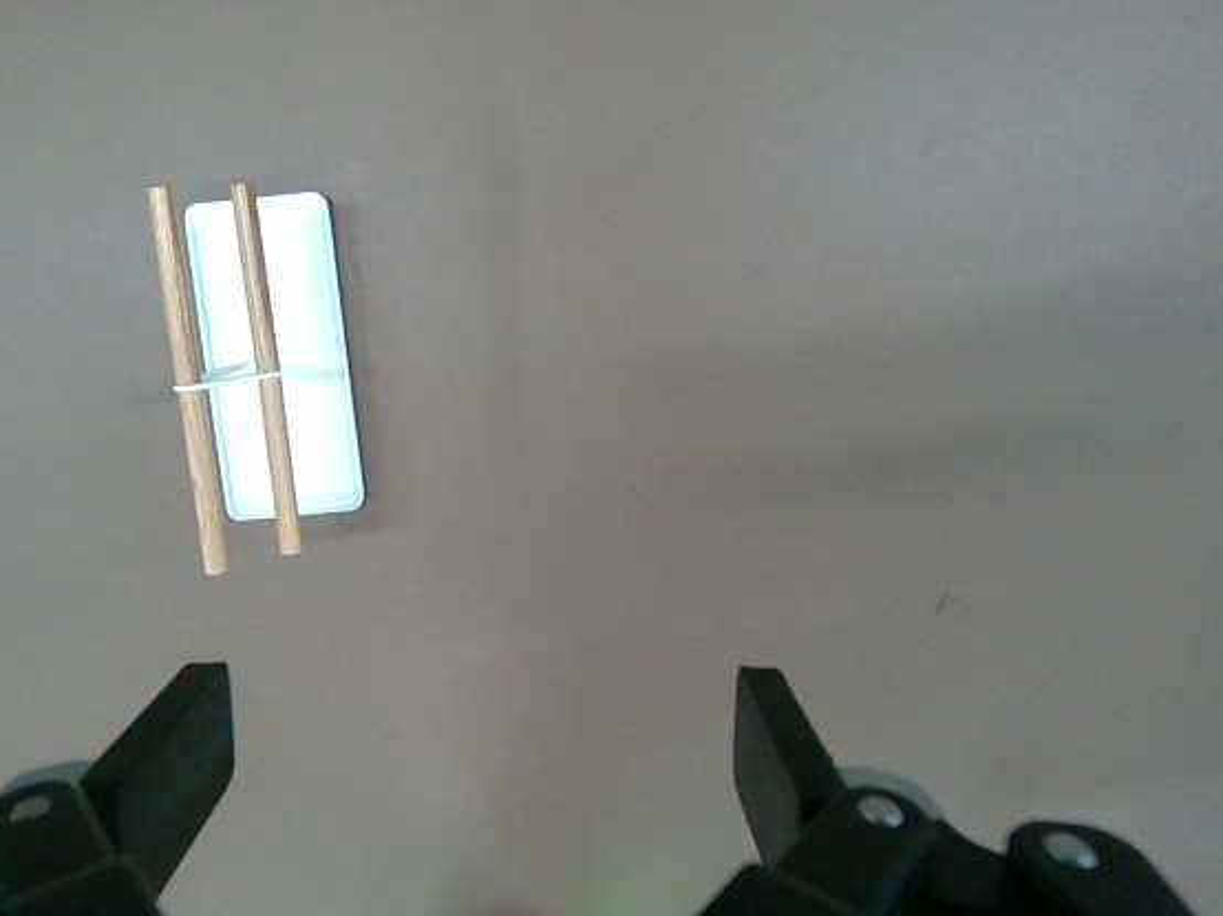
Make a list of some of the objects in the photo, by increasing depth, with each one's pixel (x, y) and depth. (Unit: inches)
wooden stick: [164, 212], 20.0 in
wooden stick: [243, 197], 20.9 in

